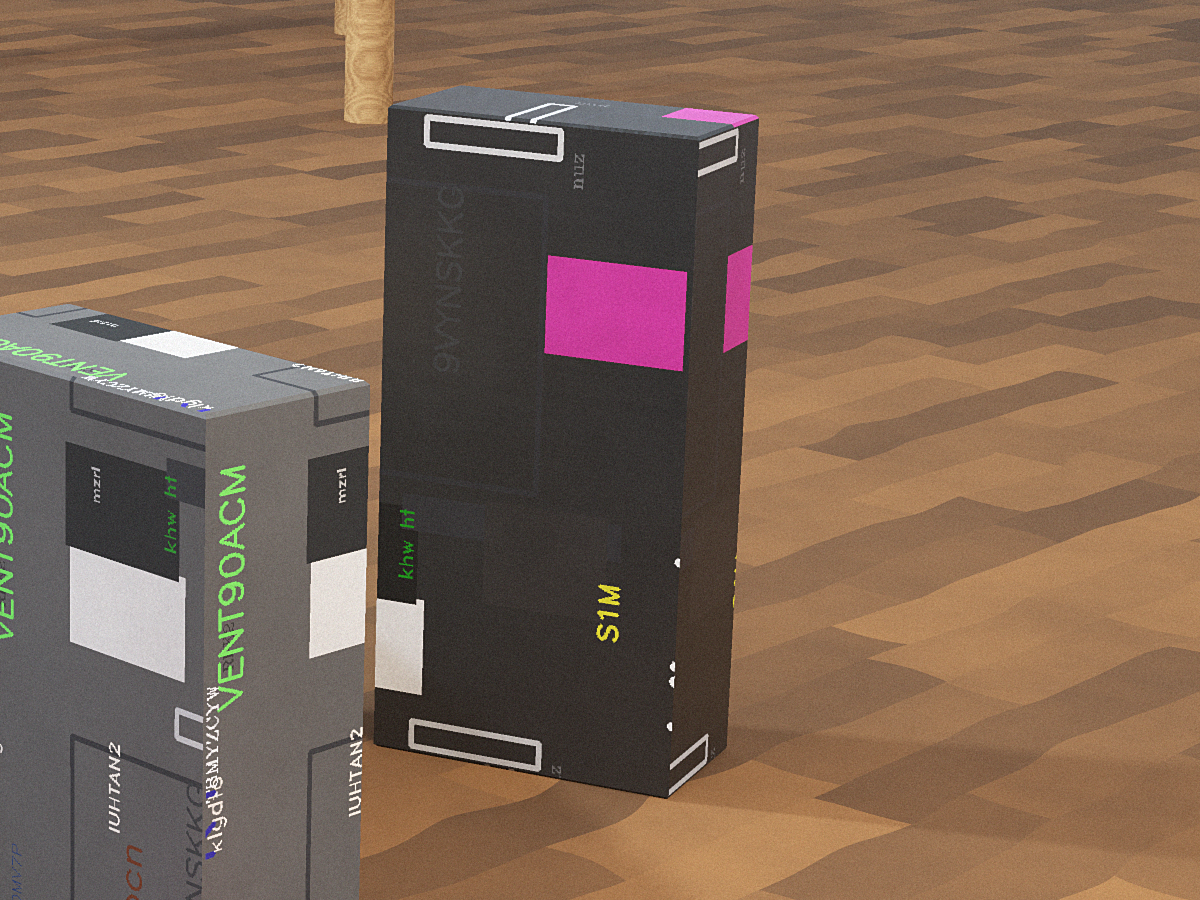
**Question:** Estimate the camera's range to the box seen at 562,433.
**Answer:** 2.7ft.

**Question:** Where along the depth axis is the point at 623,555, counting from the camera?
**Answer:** 2.7ft.

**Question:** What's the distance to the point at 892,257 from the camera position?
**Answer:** 5.1ft.

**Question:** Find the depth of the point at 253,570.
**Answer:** 1.9ft.

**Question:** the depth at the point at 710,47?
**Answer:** 7.4ft.

